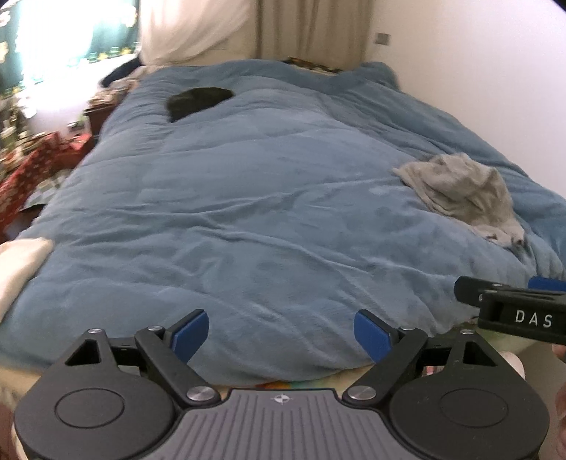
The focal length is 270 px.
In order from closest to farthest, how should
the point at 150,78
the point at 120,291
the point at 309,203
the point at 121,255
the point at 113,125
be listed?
the point at 120,291 < the point at 121,255 < the point at 309,203 < the point at 113,125 < the point at 150,78

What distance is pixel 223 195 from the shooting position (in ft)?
1.846

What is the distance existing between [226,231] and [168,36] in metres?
1.858

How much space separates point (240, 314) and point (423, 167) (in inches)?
21.85

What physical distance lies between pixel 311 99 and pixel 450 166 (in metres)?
0.842

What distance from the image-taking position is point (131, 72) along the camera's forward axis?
158.8 cm

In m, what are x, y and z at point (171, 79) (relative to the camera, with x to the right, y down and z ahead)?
(-0.668, -0.928, 1.392)

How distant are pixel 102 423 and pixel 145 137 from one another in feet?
3.247

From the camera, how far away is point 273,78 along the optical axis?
146.5cm

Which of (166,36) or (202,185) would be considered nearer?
(202,185)

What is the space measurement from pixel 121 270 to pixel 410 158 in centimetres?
75.2

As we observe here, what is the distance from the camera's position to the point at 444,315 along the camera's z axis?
0.366 meters

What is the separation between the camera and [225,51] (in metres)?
1.655

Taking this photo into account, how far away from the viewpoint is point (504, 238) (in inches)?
19.23

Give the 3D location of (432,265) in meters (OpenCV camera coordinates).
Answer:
(0.247, 0.054, 0.405)

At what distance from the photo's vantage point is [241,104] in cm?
108.0

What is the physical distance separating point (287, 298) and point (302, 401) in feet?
1.049

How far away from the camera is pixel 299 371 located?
12.14 inches

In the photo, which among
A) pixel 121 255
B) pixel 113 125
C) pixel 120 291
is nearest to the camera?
pixel 120 291

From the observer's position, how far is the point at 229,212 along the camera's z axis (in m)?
0.515

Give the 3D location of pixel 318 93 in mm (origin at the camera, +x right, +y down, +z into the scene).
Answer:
(203, -791, 1446)

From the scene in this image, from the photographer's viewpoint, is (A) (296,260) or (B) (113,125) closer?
(A) (296,260)
